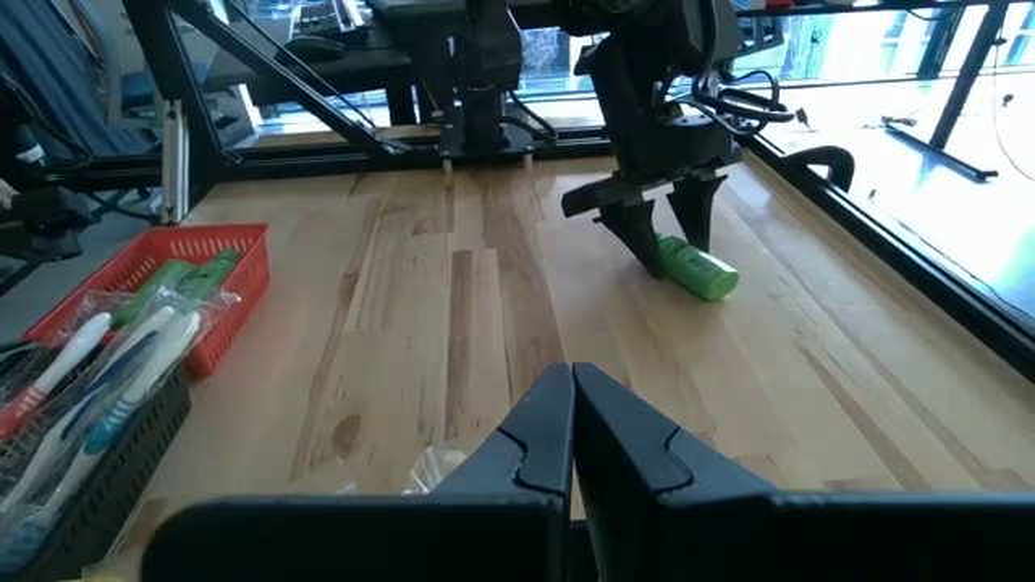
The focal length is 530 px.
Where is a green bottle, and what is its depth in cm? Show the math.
Pixel: (696, 269)
Edge pixels: (659, 250), (731, 290)
Size in the image = sqrt((731 - 659)**2 + (290 - 250)**2) = 82 px
Physical size ~ 7.2 cm
Distance = focal length * physical size / size in the image = 530 * 7.2 / 82 = 46.5 cm
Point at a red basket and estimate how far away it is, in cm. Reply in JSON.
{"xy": [188, 243], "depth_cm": 46.8}
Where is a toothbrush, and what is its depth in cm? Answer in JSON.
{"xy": [23, 406], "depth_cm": 29.2}
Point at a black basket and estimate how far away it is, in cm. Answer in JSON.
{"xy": [81, 539], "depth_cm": 26.5}
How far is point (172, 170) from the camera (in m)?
0.613
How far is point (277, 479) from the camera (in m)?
0.317
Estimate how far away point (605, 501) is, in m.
0.078
